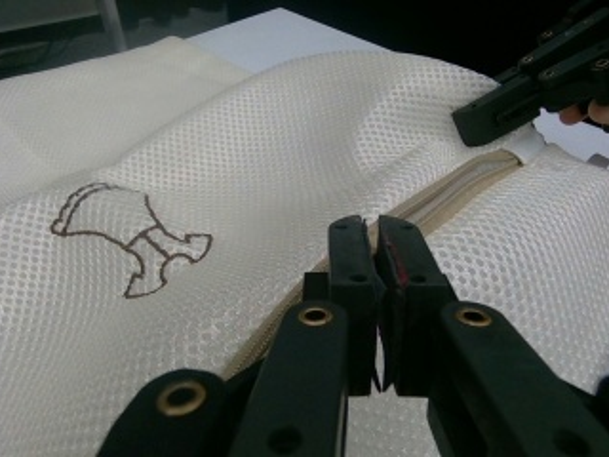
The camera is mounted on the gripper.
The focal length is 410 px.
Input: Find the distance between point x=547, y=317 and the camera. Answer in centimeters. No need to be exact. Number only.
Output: 15
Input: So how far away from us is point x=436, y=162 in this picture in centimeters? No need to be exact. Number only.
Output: 20
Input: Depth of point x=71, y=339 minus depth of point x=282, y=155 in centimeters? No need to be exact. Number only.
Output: -4
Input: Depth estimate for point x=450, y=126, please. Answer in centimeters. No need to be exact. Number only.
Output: 21
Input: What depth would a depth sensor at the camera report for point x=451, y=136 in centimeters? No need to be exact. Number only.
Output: 21
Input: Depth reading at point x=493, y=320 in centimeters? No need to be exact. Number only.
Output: 7
